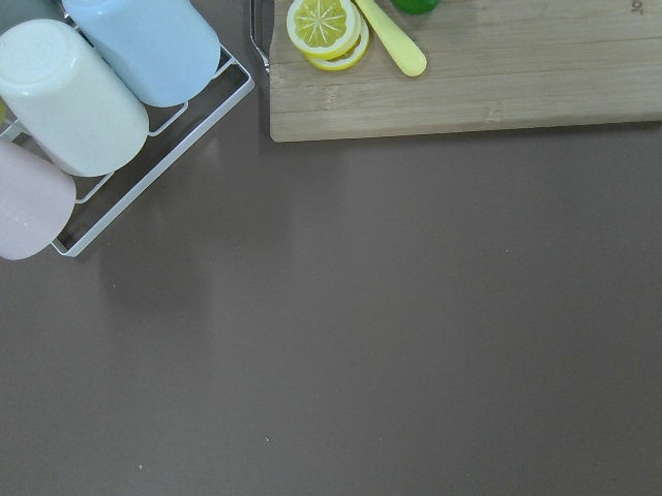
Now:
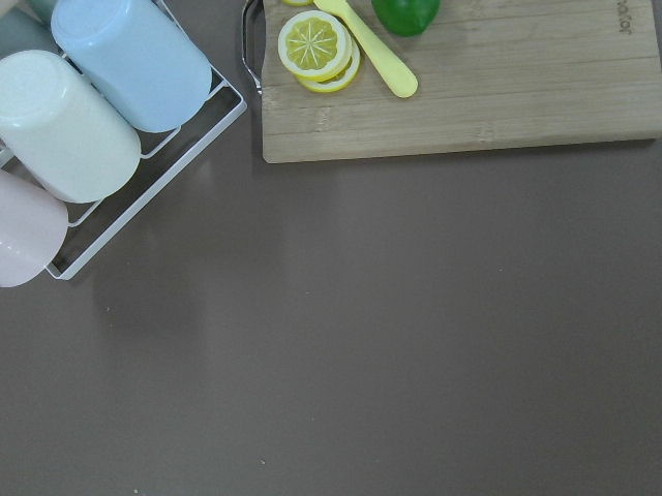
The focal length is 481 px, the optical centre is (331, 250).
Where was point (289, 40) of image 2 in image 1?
[297, 17]
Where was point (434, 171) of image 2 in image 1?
[442, 150]
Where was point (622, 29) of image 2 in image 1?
[633, 9]
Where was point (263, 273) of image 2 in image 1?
[269, 251]
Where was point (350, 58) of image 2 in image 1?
[359, 36]
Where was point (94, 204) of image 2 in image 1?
[102, 179]
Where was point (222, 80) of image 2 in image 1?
[230, 57]
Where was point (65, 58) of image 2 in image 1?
[76, 29]
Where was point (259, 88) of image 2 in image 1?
[266, 66]
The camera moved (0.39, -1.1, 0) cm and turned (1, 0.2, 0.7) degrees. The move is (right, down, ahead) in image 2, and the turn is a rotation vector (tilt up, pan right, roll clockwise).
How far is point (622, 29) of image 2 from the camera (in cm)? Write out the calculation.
Match in image 1: (633, 9)
Lens distortion: small
Corrected for the turn = (633, 9) rotated by (-1, -0.2, -0.7) degrees = (625, 16)
Parallax in y = 16 − 29 = -13 px
Pixels from centre = 16 − 250 = -234 px
Depth = (focal length × move down − pixels from centre × move ahead) ÷ parallax = (481 × (-1.1) − (-234) × 0) ÷ (-13) = (-529.1 − 0) ÷ (-13) = -529.1 ÷ (-13) = 40.7 cm
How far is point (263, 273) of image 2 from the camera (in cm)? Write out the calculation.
Match in image 1: (269, 251)
Lens distortion: small
Corrected for the turn = (269, 251) rotated by (-1, -0.2, -0.7) degrees = (267, 260)
Parallax in y = 260 − 273 = -13 px
Pixels from centre = 260 − 250 = 10 px
Depth = (focal length × move down − pixels from centre × move ahead) ÷ parallax = (481 × (-1.1) − 10 × 0) ÷ (-13) = (-529.1 − 0) ÷ (-13) = -529.1 ÷ (-13) = 40.7 cm
